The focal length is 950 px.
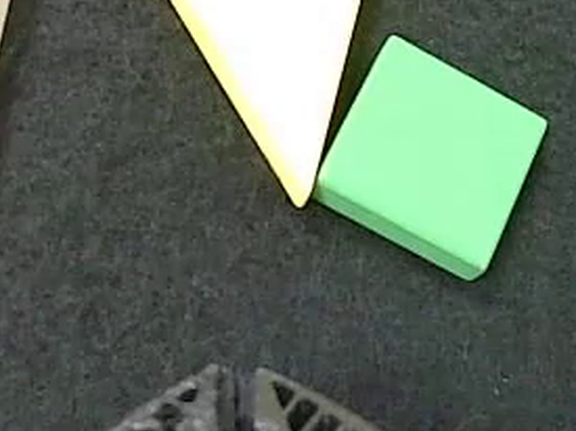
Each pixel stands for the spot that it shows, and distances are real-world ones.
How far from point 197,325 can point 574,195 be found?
0.08 meters

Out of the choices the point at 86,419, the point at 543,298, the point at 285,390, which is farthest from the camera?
the point at 543,298

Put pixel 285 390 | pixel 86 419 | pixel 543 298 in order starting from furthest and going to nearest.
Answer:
pixel 543 298, pixel 86 419, pixel 285 390

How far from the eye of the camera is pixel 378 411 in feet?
0.55

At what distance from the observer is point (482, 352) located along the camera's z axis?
175 millimetres

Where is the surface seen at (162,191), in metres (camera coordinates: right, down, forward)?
(-0.023, -0.004, 0.171)

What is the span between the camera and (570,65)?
200 mm

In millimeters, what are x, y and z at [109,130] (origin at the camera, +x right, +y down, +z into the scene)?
(-32, -15, 173)

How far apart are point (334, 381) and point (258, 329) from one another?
0.02m

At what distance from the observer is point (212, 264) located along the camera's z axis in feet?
0.55

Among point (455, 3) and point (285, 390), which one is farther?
point (455, 3)

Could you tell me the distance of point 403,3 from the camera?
196mm

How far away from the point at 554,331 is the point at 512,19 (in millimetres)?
66

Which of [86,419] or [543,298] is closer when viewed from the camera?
[86,419]

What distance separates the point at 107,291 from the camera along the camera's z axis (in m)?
0.16

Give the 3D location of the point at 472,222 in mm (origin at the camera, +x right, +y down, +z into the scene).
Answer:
(34, 1, 173)

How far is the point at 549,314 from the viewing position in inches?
7.10

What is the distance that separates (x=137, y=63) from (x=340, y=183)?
44 mm

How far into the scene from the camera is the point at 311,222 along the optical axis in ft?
0.58

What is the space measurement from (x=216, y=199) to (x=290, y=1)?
0.04m

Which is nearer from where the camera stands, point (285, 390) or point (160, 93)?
point (285, 390)

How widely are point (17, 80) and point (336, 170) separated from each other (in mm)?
59

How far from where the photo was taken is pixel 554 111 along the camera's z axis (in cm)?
19.5
